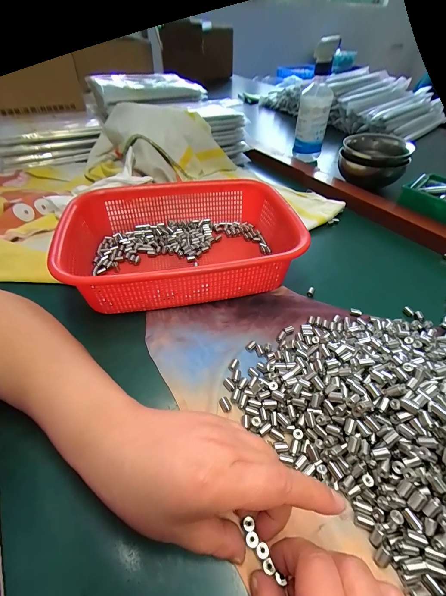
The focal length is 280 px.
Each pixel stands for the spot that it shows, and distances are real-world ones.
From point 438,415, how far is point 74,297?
15.48 inches

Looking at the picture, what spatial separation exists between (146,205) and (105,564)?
1.325 ft

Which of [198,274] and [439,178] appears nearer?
[198,274]

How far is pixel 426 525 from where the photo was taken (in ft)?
0.582

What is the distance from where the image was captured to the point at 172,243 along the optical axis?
0.403m

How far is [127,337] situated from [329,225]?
379 millimetres

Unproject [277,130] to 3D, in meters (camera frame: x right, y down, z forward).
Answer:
(0.209, -0.650, 1.067)

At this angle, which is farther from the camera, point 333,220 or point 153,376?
point 333,220

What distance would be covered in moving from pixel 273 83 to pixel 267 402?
2.565 m

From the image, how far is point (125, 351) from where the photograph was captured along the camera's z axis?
290mm

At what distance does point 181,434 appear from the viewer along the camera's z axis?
0.551 feet

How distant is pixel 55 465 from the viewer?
0.699 feet

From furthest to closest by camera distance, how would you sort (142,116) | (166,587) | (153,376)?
(142,116) → (153,376) → (166,587)

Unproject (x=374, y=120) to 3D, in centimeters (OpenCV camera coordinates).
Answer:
(42.2, -49.3, 76.7)

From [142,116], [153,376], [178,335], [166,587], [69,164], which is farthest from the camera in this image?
[69,164]

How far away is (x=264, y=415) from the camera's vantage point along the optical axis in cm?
23.8

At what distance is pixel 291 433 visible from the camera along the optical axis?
0.230 metres

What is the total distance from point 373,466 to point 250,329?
16.1cm

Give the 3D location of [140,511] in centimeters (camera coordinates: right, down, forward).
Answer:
(-4.5, 11.6, 15.0)

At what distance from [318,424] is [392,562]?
0.285ft

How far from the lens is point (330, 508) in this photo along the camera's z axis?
0.153 m

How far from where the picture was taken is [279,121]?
1.043 m
